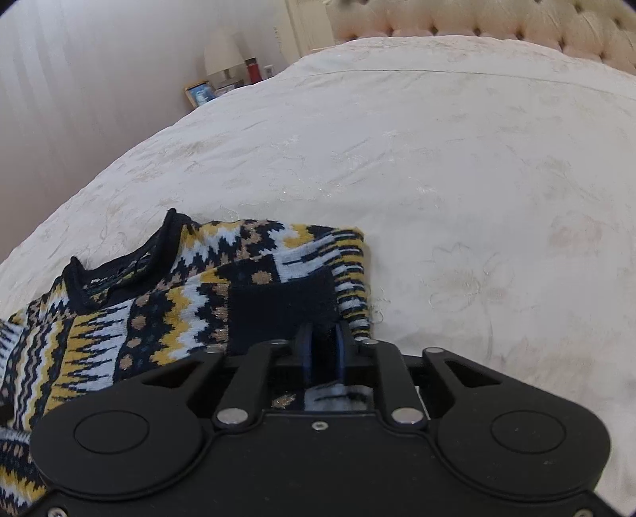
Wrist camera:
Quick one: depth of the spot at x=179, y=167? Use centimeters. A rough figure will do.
Roughly 36 cm.

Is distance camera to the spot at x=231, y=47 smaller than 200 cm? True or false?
True.

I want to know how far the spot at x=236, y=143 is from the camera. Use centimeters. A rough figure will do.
Roughly 37 cm.

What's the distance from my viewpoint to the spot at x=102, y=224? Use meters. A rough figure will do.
Roughly 0.31 m.

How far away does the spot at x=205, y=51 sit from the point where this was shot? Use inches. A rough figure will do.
Roughly 40 in.

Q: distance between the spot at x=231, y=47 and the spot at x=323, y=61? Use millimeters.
Roughly 724 mm.

